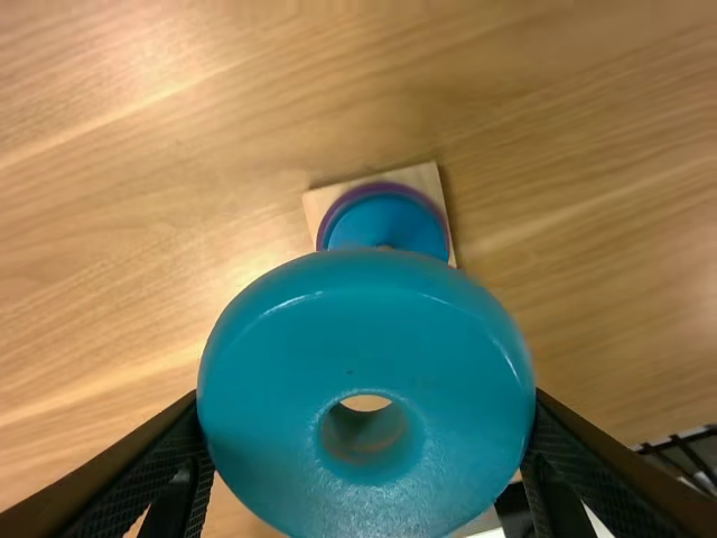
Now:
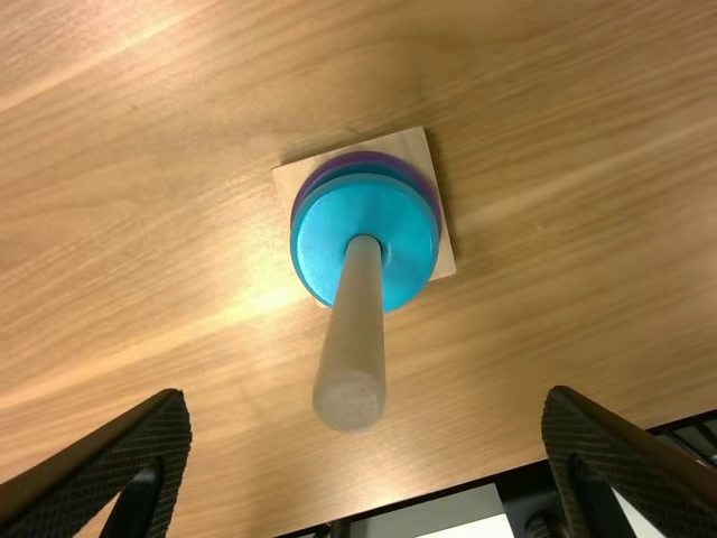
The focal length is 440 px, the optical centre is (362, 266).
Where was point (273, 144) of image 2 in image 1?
[301, 177]
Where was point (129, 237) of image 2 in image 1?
[164, 256]
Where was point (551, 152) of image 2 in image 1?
[544, 191]
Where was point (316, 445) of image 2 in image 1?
hidden
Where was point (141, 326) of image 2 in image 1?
[169, 339]
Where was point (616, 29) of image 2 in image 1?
[598, 90]
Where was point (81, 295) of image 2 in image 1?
[115, 309]
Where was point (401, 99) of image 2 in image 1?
[414, 142]
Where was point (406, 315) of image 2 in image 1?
hidden
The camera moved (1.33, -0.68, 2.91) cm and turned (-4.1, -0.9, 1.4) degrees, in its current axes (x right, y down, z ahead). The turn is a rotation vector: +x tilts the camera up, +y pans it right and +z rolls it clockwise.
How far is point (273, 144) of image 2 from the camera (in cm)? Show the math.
Same point in image 1: (301, 177)
Lens distortion: small
Corrected for the turn = (301, 177) rotated by (4.1, 0.9, -1.4) degrees = (304, 145)
Disparity in x = 304 - 273 = 31 px
Pixels from centre = 304 - 362 = -58 px
Depth = (focal length * move right - pixels from centre * move ahead) / disparity = (440 * 1.33 - (-58) * 2.91) / 31 = (585.2 - (-168.78)) / 31 = 753.98 / 31 = 24.3 cm
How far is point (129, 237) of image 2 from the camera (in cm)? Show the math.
Same point in image 1: (164, 256)
Lens distortion: small
Corrected for the turn = (164, 256) rotated by (4.1, 0.9, -1.4) degrees = (171, 229)
Disparity in x = 171 - 129 = 42 px
Pixels from centre = 171 - 362 = -191 px
Depth = (focal length * move right - pixels from centre * move ahead) / disparity = (440 * 1.33 - (-191) * 2.91) / 42 = (585.2 - (-555.81)) / 42 = 1141.01 / 42 = 27.2 cm
